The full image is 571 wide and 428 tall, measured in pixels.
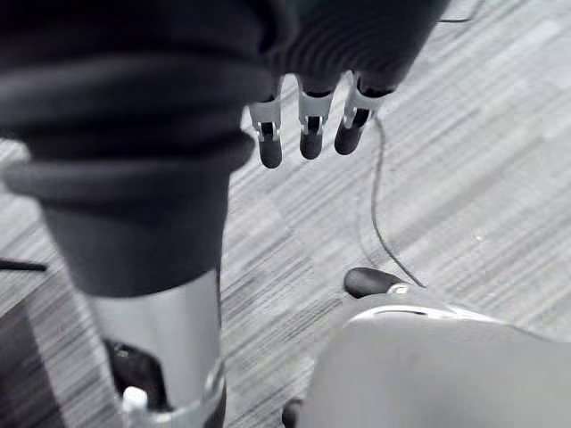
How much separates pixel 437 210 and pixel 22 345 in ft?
3.629

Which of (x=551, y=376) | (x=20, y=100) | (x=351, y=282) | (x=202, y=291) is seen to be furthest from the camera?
(x=351, y=282)

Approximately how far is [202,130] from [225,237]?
62.4 centimetres

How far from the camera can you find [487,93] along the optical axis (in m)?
0.563

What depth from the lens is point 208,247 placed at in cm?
6.3

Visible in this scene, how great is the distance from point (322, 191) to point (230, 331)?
1.254 feet

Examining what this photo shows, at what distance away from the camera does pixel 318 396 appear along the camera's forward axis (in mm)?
181

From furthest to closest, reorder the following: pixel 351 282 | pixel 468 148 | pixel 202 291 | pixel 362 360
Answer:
pixel 468 148 > pixel 351 282 > pixel 362 360 > pixel 202 291

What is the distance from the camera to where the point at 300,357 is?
1.842 feet

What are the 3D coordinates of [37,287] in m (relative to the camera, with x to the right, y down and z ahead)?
(-0.685, 0.183, 0.763)

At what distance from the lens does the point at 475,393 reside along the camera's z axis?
0.129 meters

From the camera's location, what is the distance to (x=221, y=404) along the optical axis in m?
0.100

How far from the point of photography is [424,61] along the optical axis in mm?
611

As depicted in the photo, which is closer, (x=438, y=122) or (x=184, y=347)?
(x=184, y=347)

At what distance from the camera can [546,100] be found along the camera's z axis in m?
0.533

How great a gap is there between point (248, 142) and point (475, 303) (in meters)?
0.603

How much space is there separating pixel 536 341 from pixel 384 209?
48.7cm

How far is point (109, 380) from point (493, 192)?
954 millimetres

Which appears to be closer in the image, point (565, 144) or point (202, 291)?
point (202, 291)

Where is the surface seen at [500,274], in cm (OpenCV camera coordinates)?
(41.5, 9.5, 50.0)

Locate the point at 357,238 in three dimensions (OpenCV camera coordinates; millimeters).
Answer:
(170, 32, 577)

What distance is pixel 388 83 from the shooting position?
0.085 metres
